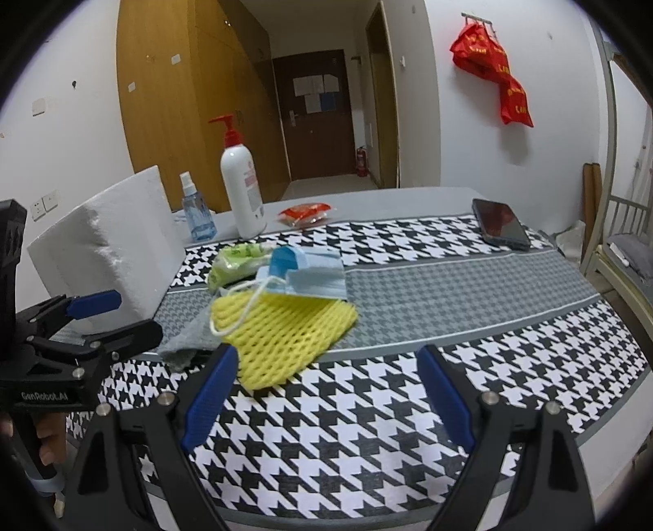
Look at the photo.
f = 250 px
Q: Judging by depth only, is the spot at pixel (392, 172) nearer to the viewer than the spot at pixel (482, 335)? Return JSON.
A: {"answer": false}
Q: Can you tell how far the spot at pixel (517, 301) is from the camera? Give it in centimeters. Return JSON.
A: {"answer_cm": 19.8}
Q: closer one? the spot at pixel (260, 249) / the spot at pixel (216, 90)
Return JSON.
A: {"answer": "spot at pixel (260, 249)"}
Q: Say the depth of the spot at pixel (373, 294). Give it in centimeters. Return JSON.
A: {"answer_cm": 23.8}
Q: What's the straight distance from the spot at pixel (216, 90) over to the spot at pixel (482, 335)? Give it in centimeters. Return JSON.
A: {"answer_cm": 184.0}
Q: Tell me how far into the scene the spot at pixel (257, 170) sits, measured from the camera. Give it in centimeters. Return JSON.
A: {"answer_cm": 212.4}
Q: In three-dimensional space, how far apart are the spot at pixel (373, 294) and the spot at pixel (392, 172)? Give it in centimeters. Return JSON.
A: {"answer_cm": 273.3}
